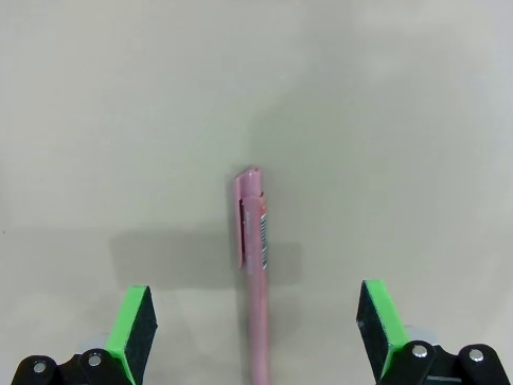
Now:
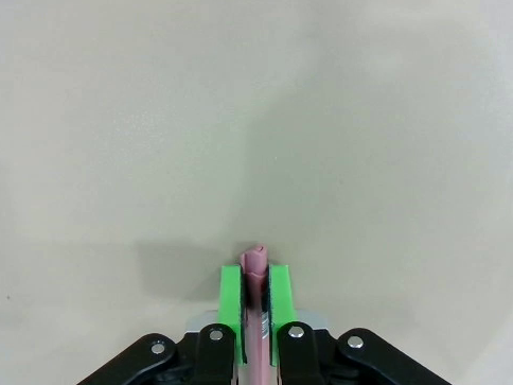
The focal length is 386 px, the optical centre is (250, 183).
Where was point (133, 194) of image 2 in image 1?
[141, 113]
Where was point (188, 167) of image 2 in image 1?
[198, 85]
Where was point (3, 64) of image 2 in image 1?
out of view
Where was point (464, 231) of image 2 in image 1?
[469, 167]
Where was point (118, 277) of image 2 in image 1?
[121, 205]
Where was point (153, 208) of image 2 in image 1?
[161, 128]
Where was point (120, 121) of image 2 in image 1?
[134, 40]
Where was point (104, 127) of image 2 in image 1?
[118, 46]
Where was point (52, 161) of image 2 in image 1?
[63, 82]
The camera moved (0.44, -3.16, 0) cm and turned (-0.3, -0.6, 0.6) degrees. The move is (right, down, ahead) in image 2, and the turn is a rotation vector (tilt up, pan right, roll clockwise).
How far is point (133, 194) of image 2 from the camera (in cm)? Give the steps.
In image 1: (141, 113)
Lens distortion: small
Without the rotation = (141, 113) rotated by (0.3, 0.6, -0.6) degrees = (145, 112)
Disparity in y = 112 - 194 = -82 px
Pixels from centre = 112 - 183 = -71 px
Depth = (focal length * move down - pixels from centre * move ahead) / disparity = (386 * (-3.16) - (-71) * 0) / (-82) = (-1219.76 - 0) / (-82) = -1219.76 / (-82) = 14.9 cm
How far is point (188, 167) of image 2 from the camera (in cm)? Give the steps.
In image 1: (198, 85)
Lens distortion: small
Without the rotation = (198, 85) rotated by (0.3, 0.6, -0.6) degrees = (201, 84)
Disparity in y = 84 - 167 = -83 px
Pixels from centre = 84 - 183 = -99 px
Depth = (focal length * move down - pixels from centre * move ahead) / disparity = (386 * (-3.16) - (-99) * 0) / (-83) = (-1219.76 - 0) / (-83) = -1219.76 / (-83) = 14.7 cm
